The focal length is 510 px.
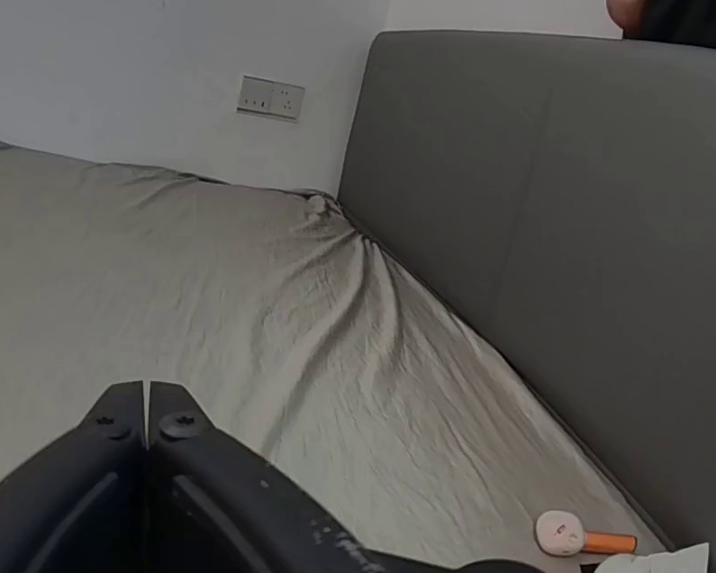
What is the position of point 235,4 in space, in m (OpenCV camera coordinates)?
(-0.282, -0.727, 1.162)

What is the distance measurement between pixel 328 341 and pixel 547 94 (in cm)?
48.9

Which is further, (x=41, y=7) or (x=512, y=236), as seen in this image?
(x=41, y=7)

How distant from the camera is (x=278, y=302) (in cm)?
80.0

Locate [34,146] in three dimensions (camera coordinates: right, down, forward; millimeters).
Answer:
(-838, -353, 1113)

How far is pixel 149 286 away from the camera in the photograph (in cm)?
70.5

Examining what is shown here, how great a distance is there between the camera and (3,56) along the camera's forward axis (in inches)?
38.28

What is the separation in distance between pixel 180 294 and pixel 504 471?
498mm

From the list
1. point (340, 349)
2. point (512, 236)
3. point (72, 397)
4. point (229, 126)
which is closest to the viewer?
point (72, 397)

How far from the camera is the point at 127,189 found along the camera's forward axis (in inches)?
41.80

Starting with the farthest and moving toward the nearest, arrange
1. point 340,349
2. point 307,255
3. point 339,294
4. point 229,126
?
point 229,126
point 307,255
point 339,294
point 340,349

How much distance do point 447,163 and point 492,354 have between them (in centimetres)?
37.2

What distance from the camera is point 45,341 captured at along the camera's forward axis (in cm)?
50.4

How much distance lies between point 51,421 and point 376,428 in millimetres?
349

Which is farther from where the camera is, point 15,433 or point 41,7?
point 41,7

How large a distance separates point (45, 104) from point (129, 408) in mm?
1324

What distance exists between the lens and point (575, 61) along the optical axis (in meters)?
0.687

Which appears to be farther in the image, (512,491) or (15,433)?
(512,491)

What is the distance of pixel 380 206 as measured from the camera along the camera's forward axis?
1225mm

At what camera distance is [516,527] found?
1.666 feet

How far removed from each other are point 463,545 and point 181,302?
482mm

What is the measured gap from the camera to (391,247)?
3.817 ft

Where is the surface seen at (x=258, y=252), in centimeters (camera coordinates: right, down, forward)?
(-18.8, -6.3, 96.5)
